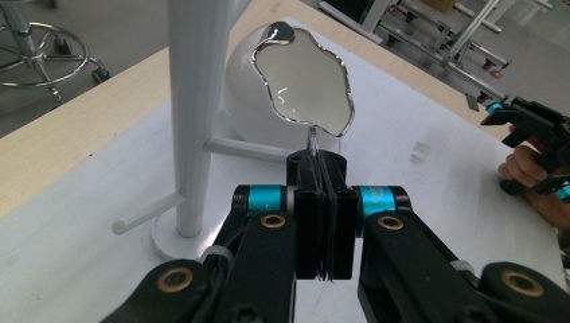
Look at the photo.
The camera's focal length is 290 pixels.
Distance of the short side peg at column 144, row 214 from the lens in cm?
=> Approx. 14.4 centimeters.
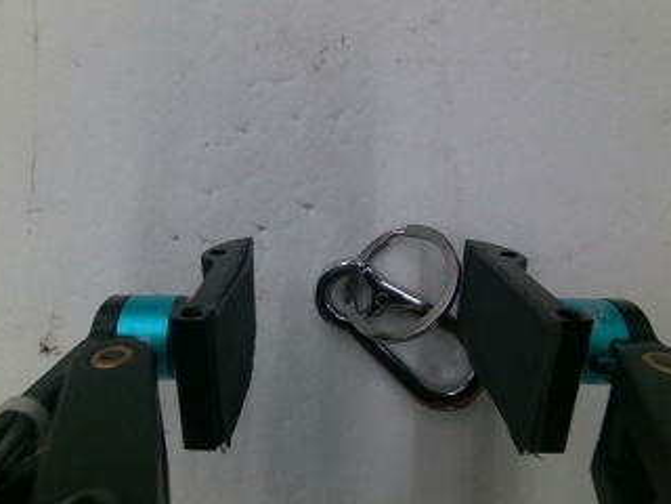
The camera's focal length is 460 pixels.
Distance of the surface at column 22, row 389 from the lens in cm?
=> Approx. 13.1 centimeters.
